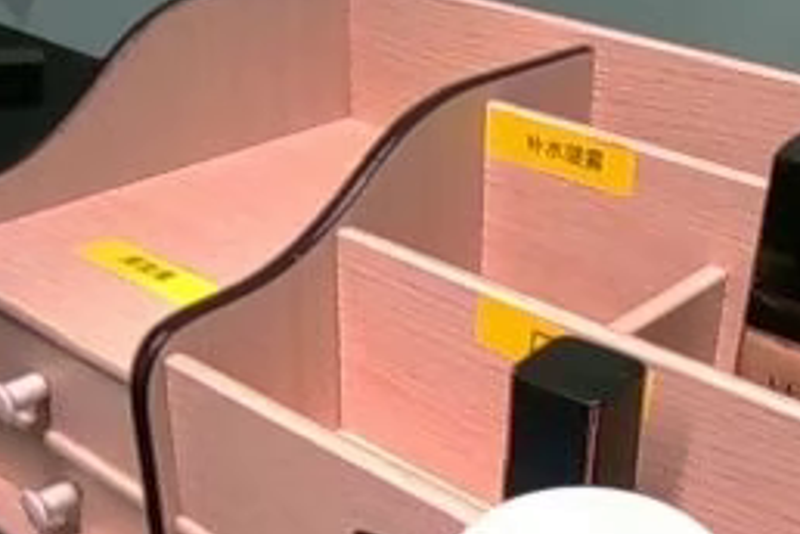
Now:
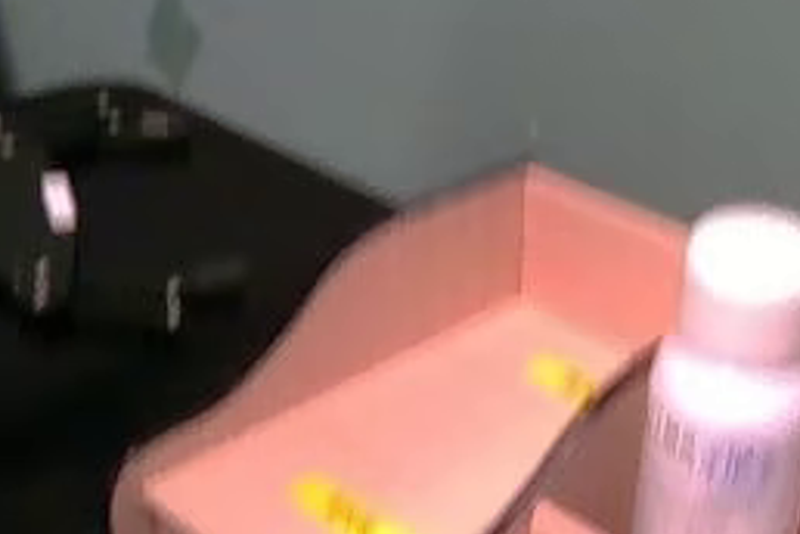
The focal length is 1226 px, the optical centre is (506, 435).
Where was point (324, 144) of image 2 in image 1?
hidden
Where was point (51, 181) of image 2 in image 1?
out of view
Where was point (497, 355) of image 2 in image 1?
[322, 154]
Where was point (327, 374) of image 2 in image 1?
[133, 156]
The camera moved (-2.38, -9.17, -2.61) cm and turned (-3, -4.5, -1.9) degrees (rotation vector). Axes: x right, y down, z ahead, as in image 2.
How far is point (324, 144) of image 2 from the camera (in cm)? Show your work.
In image 1: hidden, so can't triangulate
Depth by eye: about 78.1 cm
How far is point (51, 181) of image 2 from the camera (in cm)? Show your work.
In image 1: out of view, so can't triangulate
Depth by eye: about 41.9 cm
